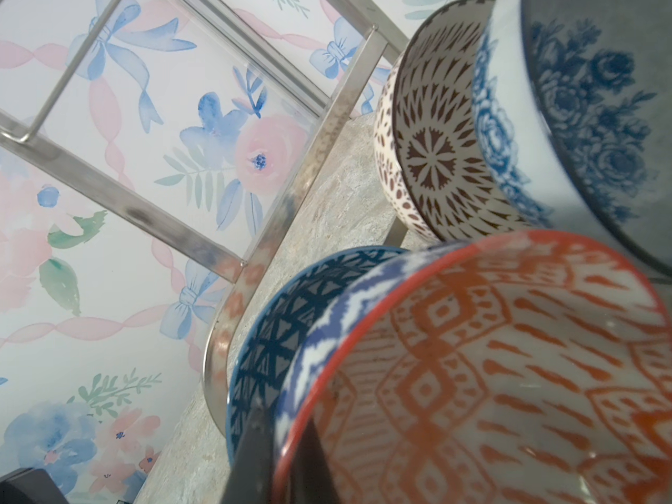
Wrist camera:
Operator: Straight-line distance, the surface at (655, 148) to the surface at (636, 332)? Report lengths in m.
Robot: 0.086
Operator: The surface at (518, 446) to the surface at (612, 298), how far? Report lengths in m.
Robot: 0.060
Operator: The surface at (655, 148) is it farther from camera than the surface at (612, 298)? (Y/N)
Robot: Y.
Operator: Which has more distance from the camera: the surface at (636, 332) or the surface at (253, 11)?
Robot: surface at (253, 11)
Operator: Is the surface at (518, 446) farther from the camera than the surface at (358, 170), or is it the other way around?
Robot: surface at (358, 170)
